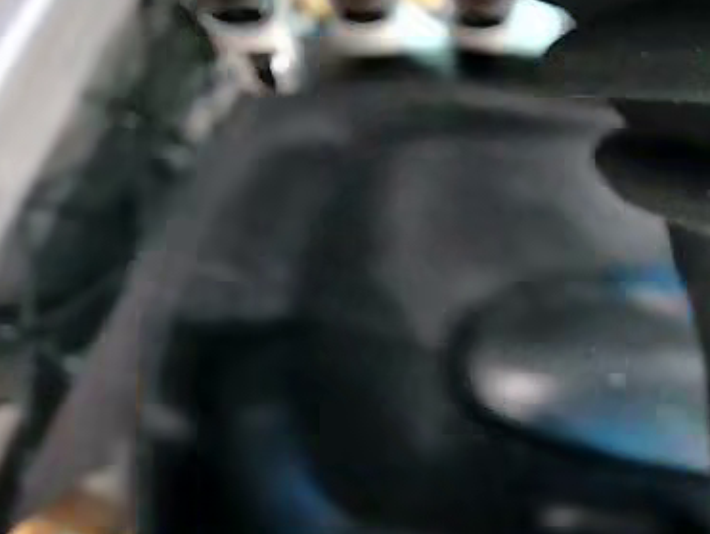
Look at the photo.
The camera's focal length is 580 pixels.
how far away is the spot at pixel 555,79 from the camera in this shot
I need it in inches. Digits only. 2.8
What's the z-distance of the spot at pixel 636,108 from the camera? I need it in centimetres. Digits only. 7.0
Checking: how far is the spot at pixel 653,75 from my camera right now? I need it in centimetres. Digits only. 5.7
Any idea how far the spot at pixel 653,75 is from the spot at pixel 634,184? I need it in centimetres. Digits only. 1.8
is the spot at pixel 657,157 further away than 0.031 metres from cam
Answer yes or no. Yes.
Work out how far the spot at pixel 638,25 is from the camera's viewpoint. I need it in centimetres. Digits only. 5.8
